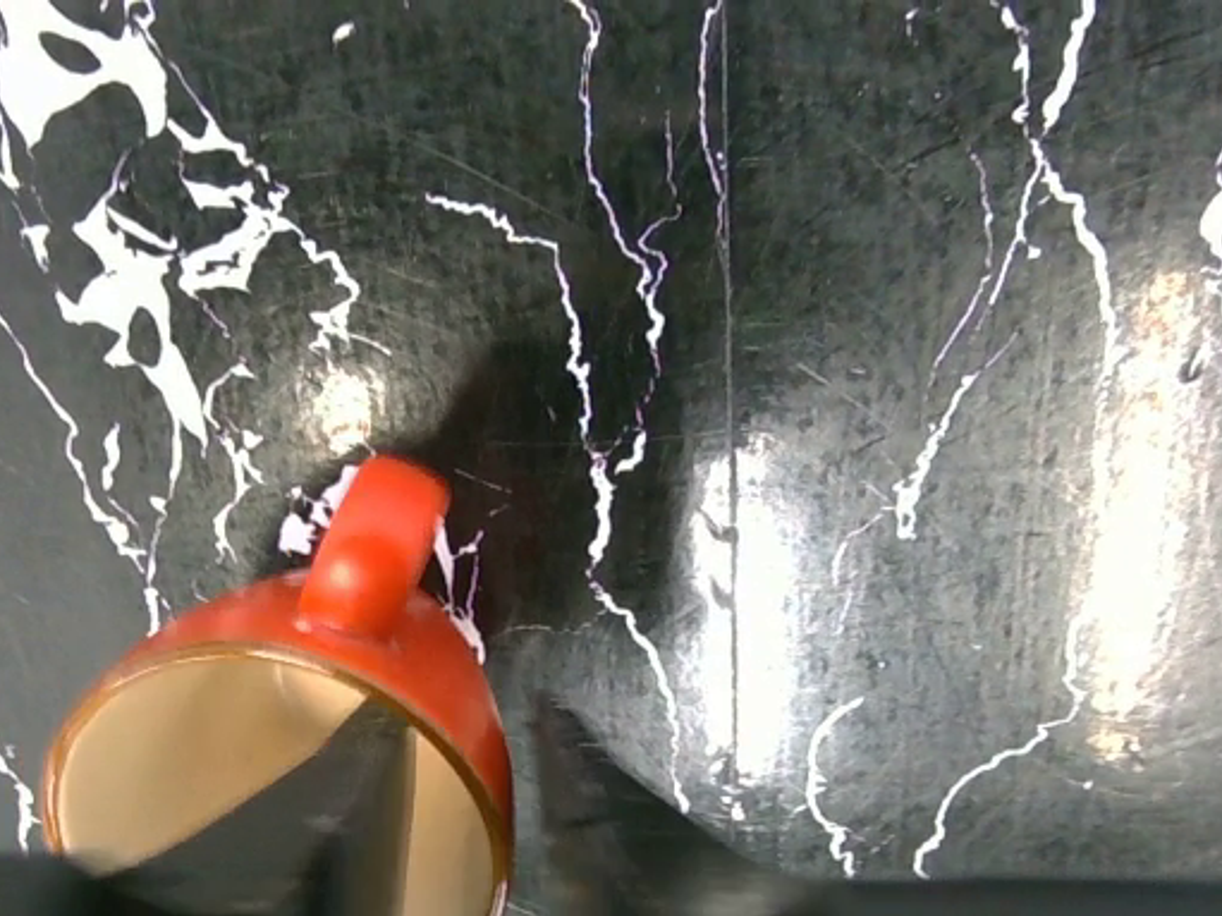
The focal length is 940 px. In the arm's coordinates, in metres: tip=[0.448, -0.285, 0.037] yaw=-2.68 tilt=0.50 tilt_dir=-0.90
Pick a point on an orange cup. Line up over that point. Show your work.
Orange cup: pixel (214, 706)
Where the gripper would land: (474, 703)
Offset right in the picture ≈ -0.033 m
Offset up in the picture ≈ 0.011 m
Picture right, in the arm's axes = (cos(yaw), sin(yaw)) = (cos(-2.68), sin(-2.68)) = (-0.895, -0.445)
Picture up, in the arm's axes = (-sin(yaw), cos(yaw)) = (0.445, -0.895)
Move = offset right × picture right + offset up × picture up = -0.033 × (-0.895, -0.445) + 0.011 × (0.445, -0.895) = (0.034, 0.005) m
Goal = tip + move = (0.448, -0.285) + (0.034, 0.005) = (0.482, -0.280) m
Distance to move = √(0.034² + 0.005²) = 0.034 m
Already lined up (within 0.02 m)? 0.034 ≥ 0.02, so no
